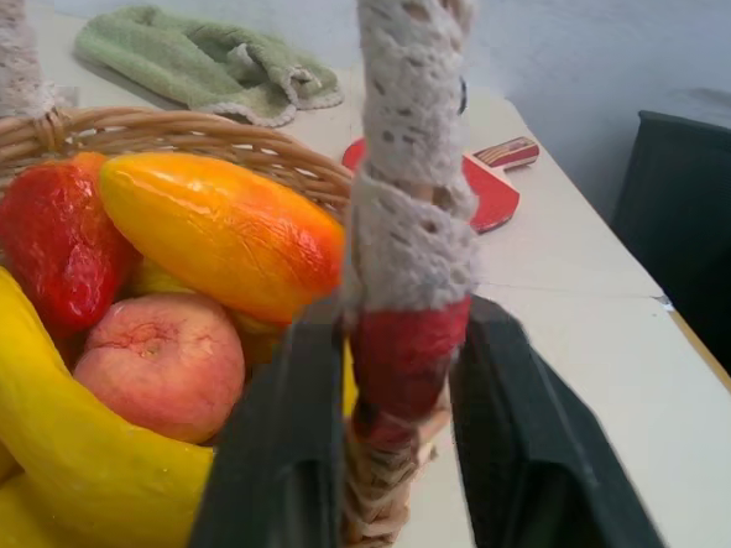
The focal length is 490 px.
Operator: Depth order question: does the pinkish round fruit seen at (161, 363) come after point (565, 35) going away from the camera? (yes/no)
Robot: no
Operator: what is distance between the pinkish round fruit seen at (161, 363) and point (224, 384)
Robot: approx. 0.9 inches
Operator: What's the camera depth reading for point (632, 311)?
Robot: approx. 12.8 inches
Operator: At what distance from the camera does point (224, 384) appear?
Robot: approx. 6.5 inches
